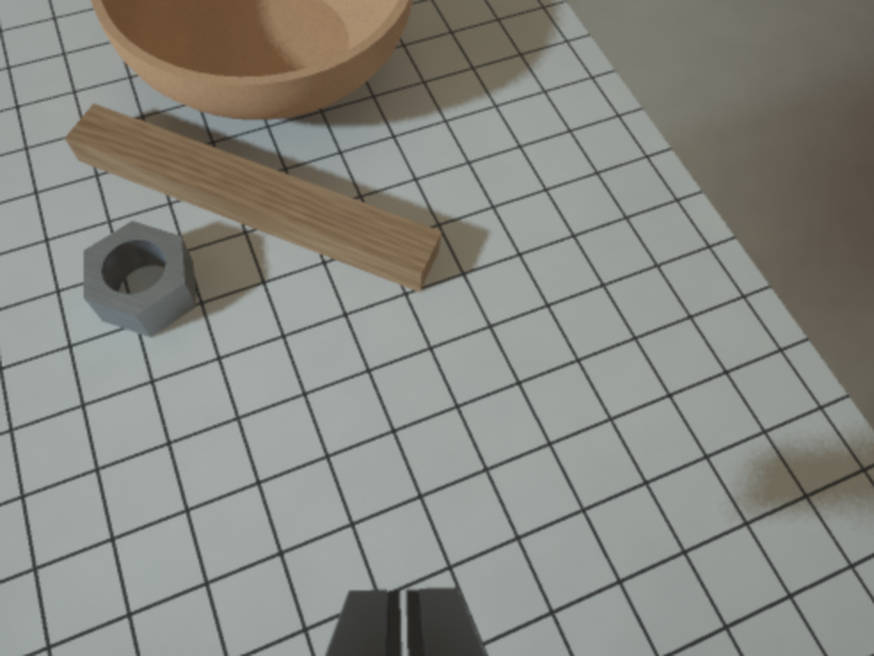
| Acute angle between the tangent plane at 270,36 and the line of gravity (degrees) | 90 |
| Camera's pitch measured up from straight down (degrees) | 26 |
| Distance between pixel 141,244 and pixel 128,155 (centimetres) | 4 |
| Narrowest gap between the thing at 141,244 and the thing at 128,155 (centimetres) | 2 |
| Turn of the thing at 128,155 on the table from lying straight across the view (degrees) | 22 |
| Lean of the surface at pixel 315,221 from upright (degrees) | 89 |
